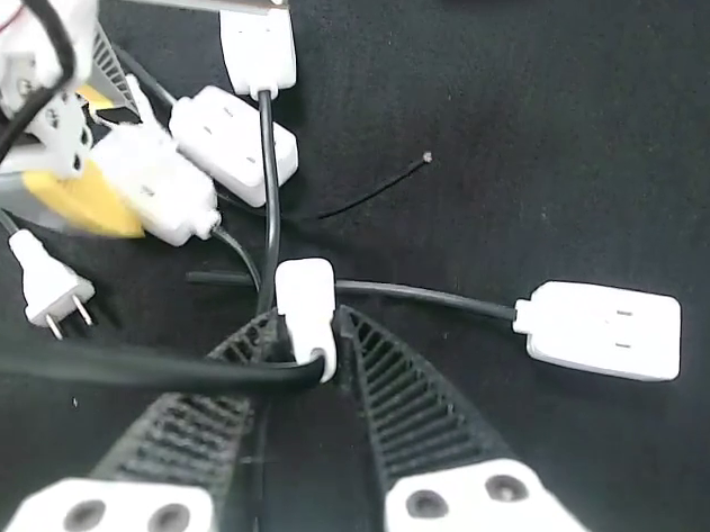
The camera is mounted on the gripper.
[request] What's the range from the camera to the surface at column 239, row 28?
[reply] Approx. 0.211 meters.
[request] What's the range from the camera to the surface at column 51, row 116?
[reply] Approx. 0.139 meters.
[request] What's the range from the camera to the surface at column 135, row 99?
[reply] Approx. 0.211 meters.
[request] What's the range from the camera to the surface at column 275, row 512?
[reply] Approx. 0.186 meters.
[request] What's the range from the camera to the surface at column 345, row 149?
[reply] Approx. 0.221 meters.
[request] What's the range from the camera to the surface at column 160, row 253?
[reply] Approx. 0.210 meters.
